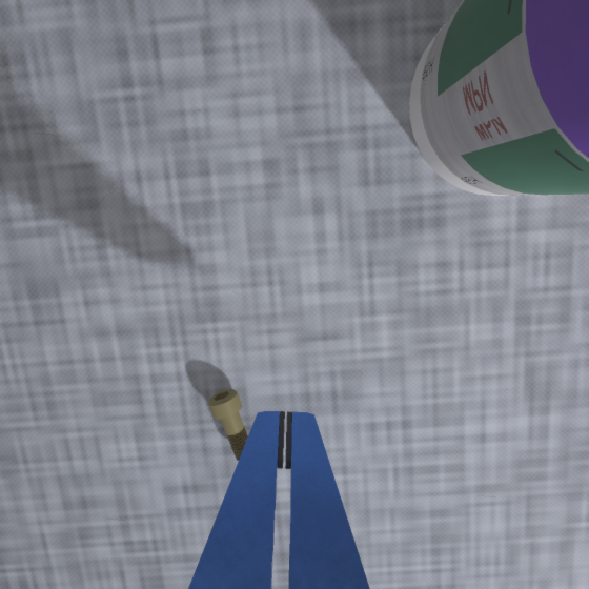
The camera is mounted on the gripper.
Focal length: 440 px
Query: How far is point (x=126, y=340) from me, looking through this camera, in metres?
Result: Maybe 0.178 m.
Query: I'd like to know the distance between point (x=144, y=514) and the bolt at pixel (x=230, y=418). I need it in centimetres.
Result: The distance is about 6.7 cm.
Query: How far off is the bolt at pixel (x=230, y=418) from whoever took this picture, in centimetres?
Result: The bolt at pixel (x=230, y=418) sits about 17.4 cm away.
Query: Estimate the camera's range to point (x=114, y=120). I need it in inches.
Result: It's 6.3 in away.
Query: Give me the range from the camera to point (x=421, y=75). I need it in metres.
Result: 0.144 m or so.
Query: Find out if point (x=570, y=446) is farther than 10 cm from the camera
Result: Yes.
